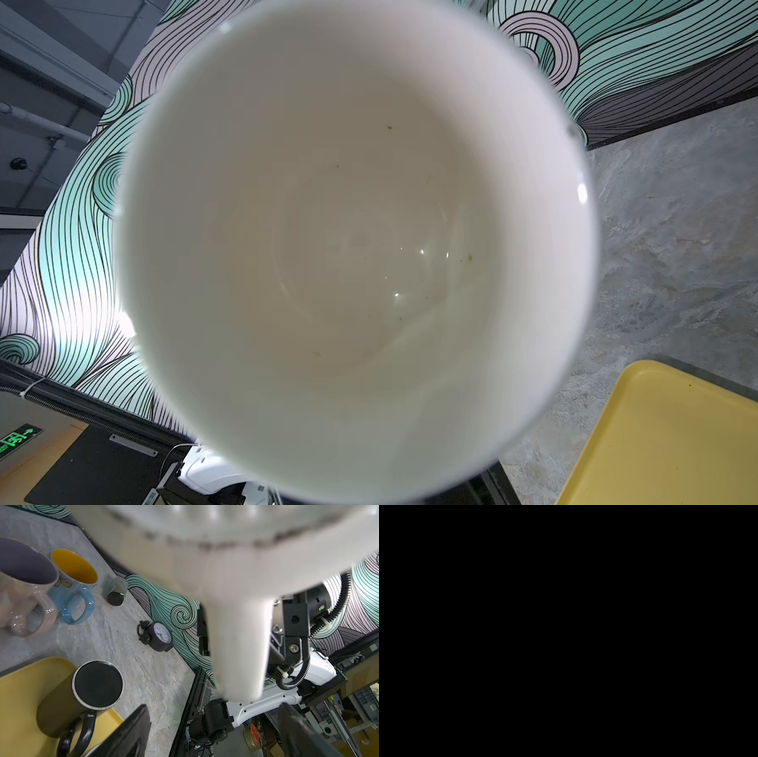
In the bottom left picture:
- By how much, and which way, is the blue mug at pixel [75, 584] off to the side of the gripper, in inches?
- left by 10.2 inches
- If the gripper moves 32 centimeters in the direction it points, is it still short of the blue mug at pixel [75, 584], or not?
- no
